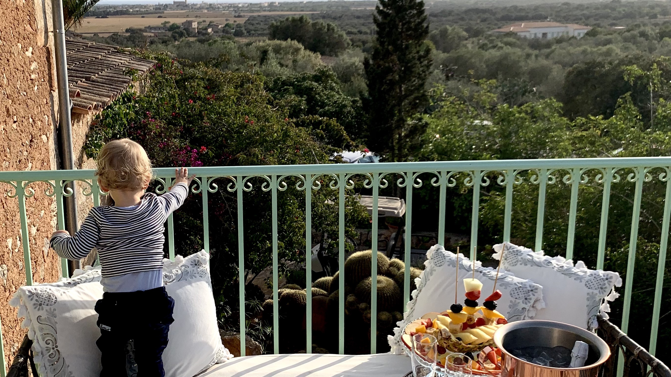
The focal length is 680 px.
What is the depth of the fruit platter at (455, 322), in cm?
174.4
